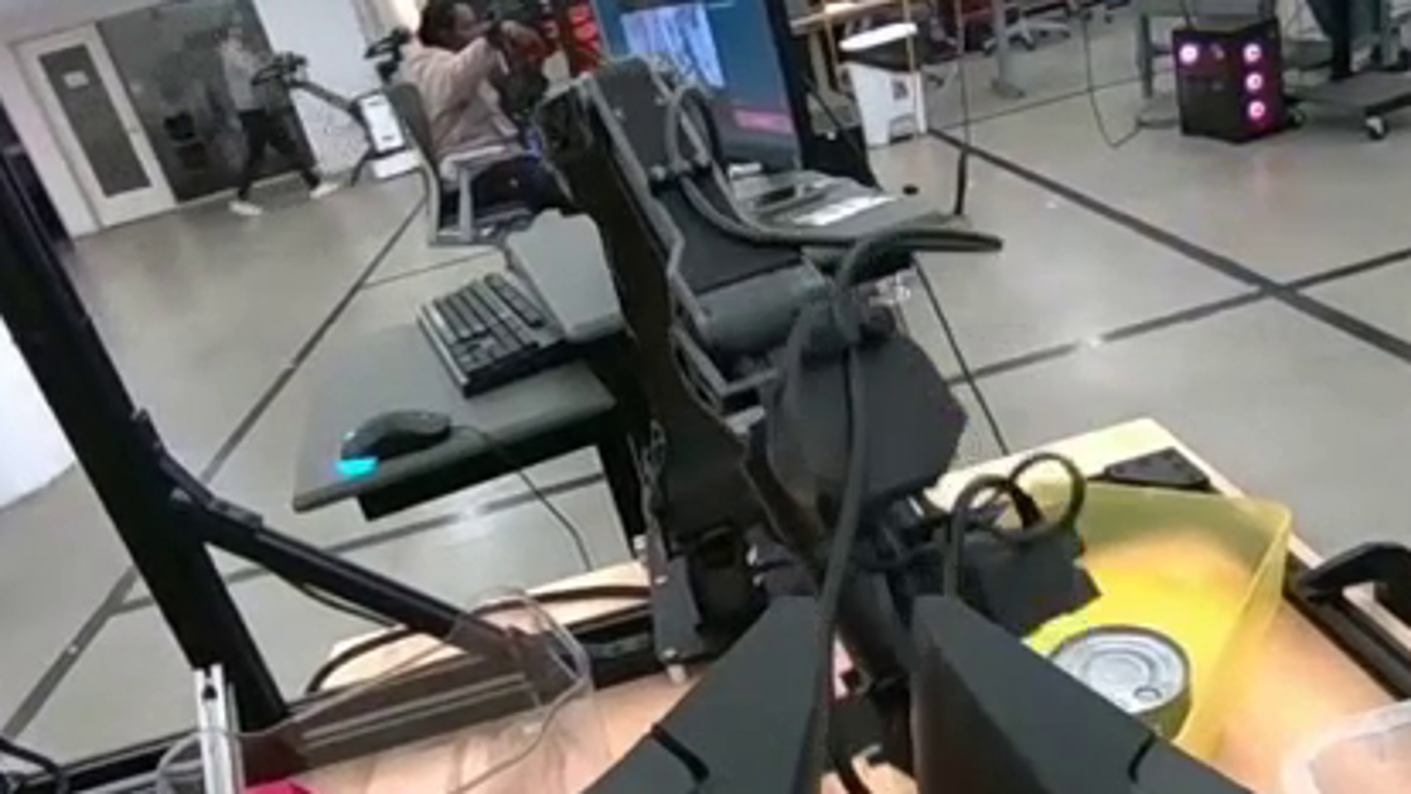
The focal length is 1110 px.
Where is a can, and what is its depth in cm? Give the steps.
Location: (1126, 662)
Opposite edges: (1083, 633), (1189, 701)
Span in the image = √((1189 − 1083)² + (701 − 633)²) = 126 px
True span ≈ 7.7 cm
Distance = focal length × true span ÷ span in the image = 1110 × 7.7 ÷ 126 = 67.8 cm
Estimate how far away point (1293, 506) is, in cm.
236.7
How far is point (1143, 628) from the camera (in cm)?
69.2
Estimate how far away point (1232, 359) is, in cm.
305.2
